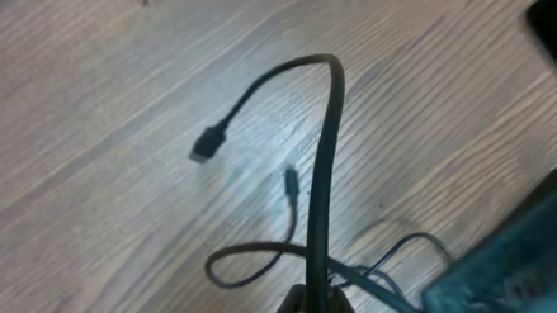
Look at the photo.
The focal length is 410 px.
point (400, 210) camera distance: 39.4 centimeters
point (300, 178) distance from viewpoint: 39.4 centimeters
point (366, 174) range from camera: 39.8 centimeters
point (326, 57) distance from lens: 41.4 centimeters
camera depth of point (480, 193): 40.1 centimeters
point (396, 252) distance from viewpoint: 38.7 centimeters
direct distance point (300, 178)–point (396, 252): 11.8 centimeters
